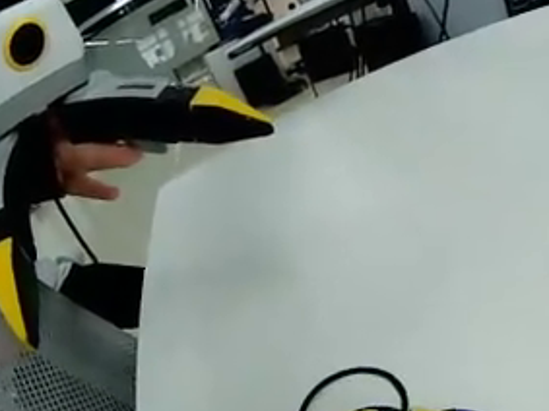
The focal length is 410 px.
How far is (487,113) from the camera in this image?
0.282 m

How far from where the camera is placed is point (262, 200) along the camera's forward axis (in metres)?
0.332

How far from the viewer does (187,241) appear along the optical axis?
13.46 inches

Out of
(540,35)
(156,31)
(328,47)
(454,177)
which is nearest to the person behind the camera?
(454,177)

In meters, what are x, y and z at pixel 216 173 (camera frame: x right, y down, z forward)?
(-0.065, -0.035, 0.448)

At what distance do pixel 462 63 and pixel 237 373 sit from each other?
0.396m

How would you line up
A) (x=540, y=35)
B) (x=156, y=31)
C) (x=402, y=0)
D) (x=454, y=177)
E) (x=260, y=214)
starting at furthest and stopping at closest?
(x=156, y=31) > (x=402, y=0) > (x=540, y=35) > (x=260, y=214) > (x=454, y=177)

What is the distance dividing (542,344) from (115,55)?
621.0 centimetres

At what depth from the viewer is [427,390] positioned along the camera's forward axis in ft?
0.431

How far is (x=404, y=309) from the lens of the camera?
17.0 cm

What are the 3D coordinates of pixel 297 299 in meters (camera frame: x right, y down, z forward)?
(0.011, 0.049, 0.212)

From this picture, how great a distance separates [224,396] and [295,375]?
3.9cm

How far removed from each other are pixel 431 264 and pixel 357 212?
7.6 cm

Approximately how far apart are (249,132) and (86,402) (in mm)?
182

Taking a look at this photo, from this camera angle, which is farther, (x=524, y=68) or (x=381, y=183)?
(x=524, y=68)

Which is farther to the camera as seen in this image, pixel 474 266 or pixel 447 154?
pixel 447 154

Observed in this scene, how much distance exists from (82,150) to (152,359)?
134 mm

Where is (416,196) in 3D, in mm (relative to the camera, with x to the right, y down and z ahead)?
(84, -5, 235)

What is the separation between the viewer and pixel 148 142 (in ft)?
0.803

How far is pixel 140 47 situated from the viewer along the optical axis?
536.3 centimetres

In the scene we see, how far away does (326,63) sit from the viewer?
355.2 cm

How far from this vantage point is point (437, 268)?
0.180m
